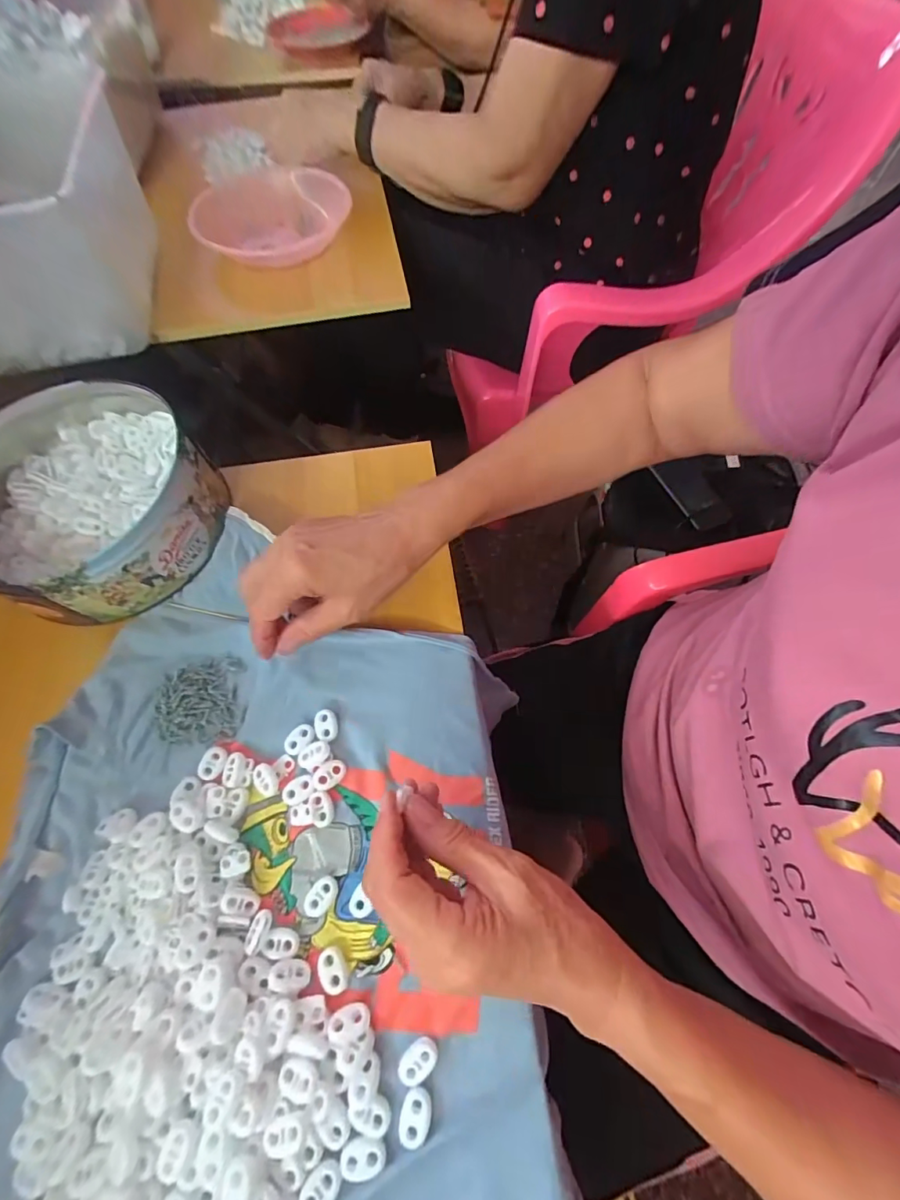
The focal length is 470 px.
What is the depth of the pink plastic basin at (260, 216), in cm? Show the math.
Opposite edges: (188, 212), (347, 220)
Actual size ≈ 19.8 cm
Size in pixels = √((347 − 188)² + (220 − 212)²) = 159 px
Depth = focal length × actual size / size in pixels = 470 × 19.8 / 159 = 58.5 cm
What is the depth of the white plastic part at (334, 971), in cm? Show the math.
Opposite edges: (327, 947), (339, 995)
Actual size ≈ 2.8 cm
Size in pixels = √((339 − 327)² + (995 − 947)²) = 49 px
Depth = focal length × actual size / size in pixels = 470 × 2.8 / 49 = 26.9 cm
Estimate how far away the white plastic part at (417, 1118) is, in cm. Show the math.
Opposite edges: (419, 1087), (411, 1150)
Actual size ≈ 3.3 cm
Size in pixels = √((419 − 411)² + (1150 − 1087)²) = 64 px
Depth = focal length × actual size / size in pixels = 470 × 3.3 / 64 = 24.2 cm
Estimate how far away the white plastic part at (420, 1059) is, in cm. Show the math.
Opposite edges: (434, 1041), (402, 1083)
Actual size ≈ 2.8 cm
Size in pixels = √((434 − 402)² + (1083 − 1041)²) = 53 px
Depth = focal length × actual size / size in pixels = 470 × 2.8 / 53 = 24.8 cm
